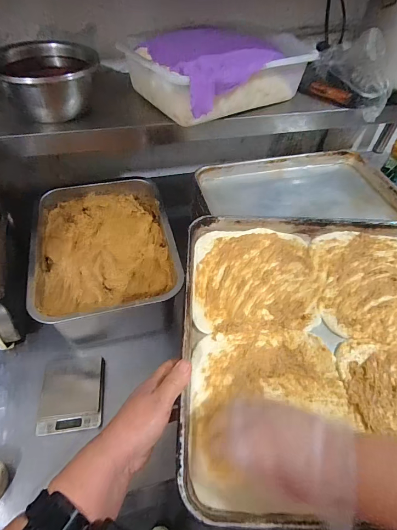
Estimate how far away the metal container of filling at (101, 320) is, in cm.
65.9
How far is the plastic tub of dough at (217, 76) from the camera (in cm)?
65.2
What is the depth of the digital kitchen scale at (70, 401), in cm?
55.5
